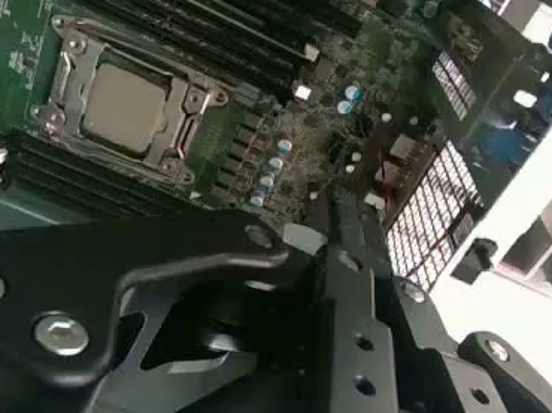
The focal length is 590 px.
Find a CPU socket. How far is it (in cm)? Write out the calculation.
Pixel: (127, 106)
Opposite edges: (56, 71), (197, 132)
Span in pixels = sqrt((197 - 56)^2 + (132 - 71)^2) = 154 px
Actual span ≈ 8.5 cm
Distance = focal length * actual span / span in pixels = 590 * 8.5 / 154 = 32.6 cm
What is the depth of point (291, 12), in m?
0.312
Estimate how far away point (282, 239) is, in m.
0.123
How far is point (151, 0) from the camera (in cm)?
31.0
